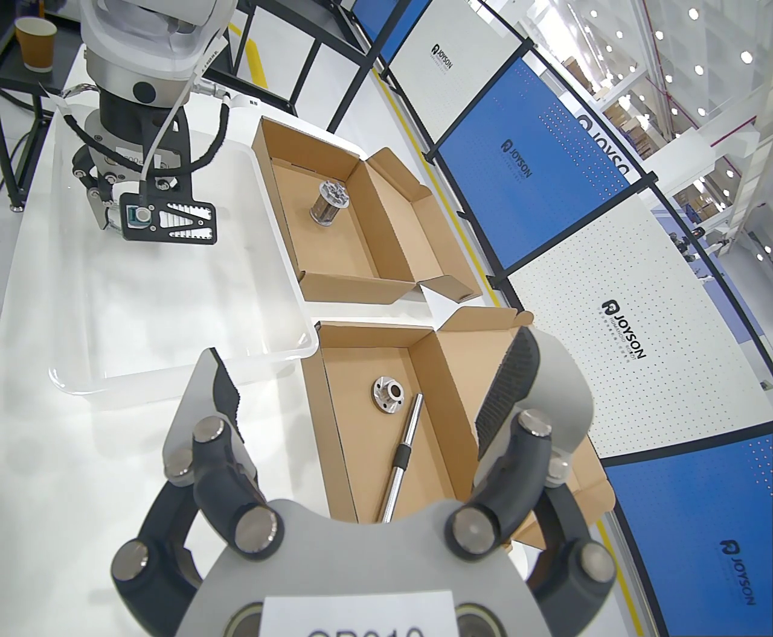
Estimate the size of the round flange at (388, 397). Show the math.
Real size ≈ 5.1 cm
Opposite edges: (388, 376), (388, 413)
Apparent size = 413 - 376 = 37 px
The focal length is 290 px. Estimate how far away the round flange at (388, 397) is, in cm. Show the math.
Distance = focal length · real size / apparent size = 290 · 5.1 / 37 = 40.0 cm
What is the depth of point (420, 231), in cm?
71.4
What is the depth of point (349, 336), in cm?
40.3
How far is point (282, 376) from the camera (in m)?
0.351
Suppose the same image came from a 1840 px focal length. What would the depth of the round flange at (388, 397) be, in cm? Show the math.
Distance = focal length · real size / apparent size = 1840 · 5.1 / 37 = 253.6 cm
